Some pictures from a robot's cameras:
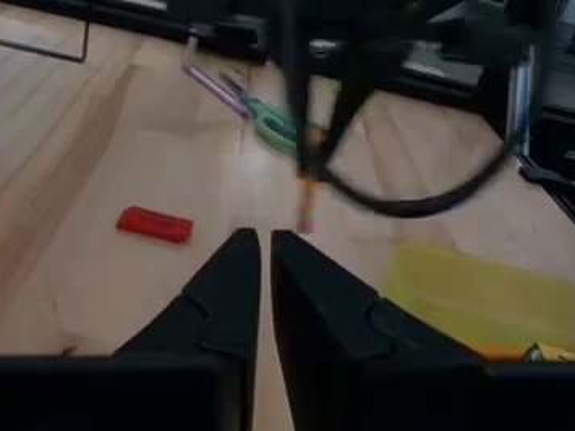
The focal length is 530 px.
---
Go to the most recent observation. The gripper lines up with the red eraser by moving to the left.
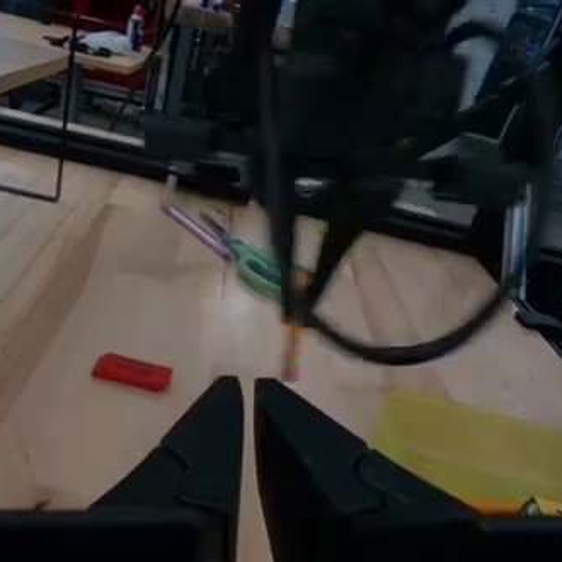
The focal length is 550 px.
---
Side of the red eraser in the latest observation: left.
